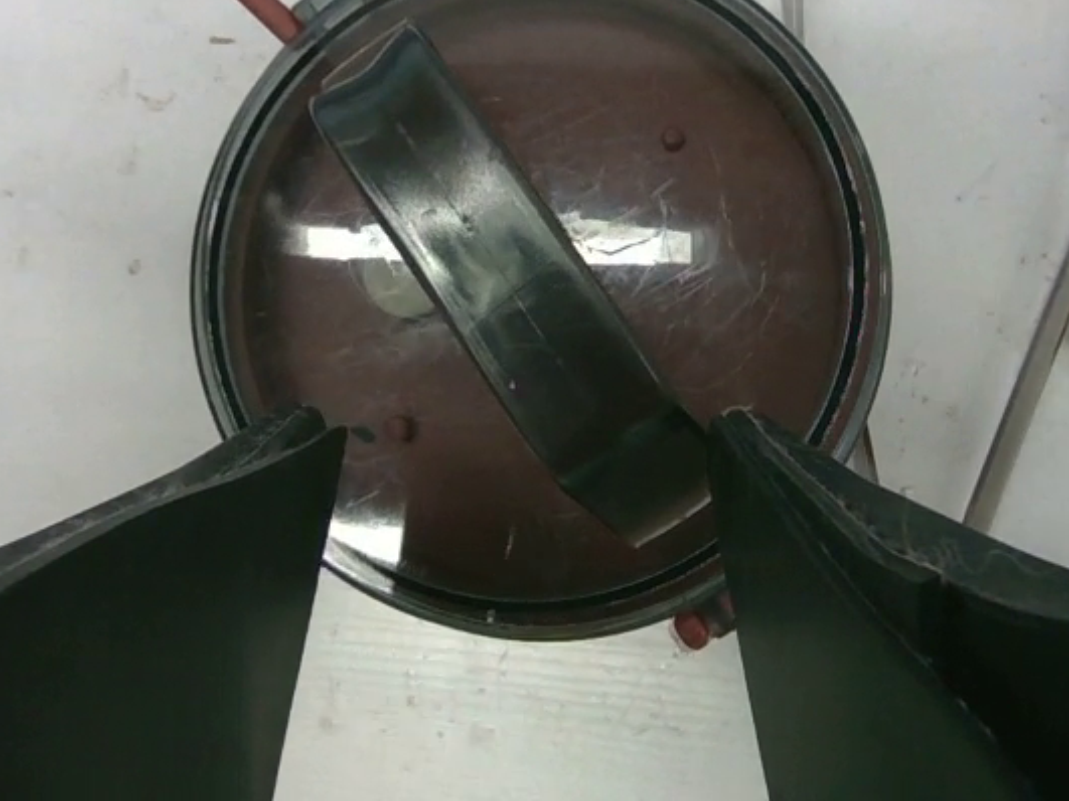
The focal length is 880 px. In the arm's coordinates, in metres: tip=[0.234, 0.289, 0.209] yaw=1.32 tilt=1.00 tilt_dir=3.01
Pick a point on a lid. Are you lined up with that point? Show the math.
Lid: at (635, 91)
Spot straight below the gripper: (519, 423)
Offset right in the picture: about 0.019 m
Offset up in the picture: about 0.068 m
Picture right, in the arm's axes = (cos(yaw), sin(yaw)) = (cos(1.32), sin(1.32)) = (0.248, 0.969)
Picture up, in the arm's axes = (-sin(yaw), cos(yaw)) = (-0.969, 0.248)
Move = offset right * picture right + offset up * picture up = 0.019 * (0.248, 0.969) + 0.068 * (-0.969, 0.248) = (-0.061, 0.035) m
New position = tip + move = (0.234, 0.289) + (-0.061, 0.035) = (0.173, 0.324) m
Length of the move = sqrt((-0.061)^2 + 0.035^2) = 0.070 m
Lined up (within 0.02 m)? 0.070 >= 0.02, so no
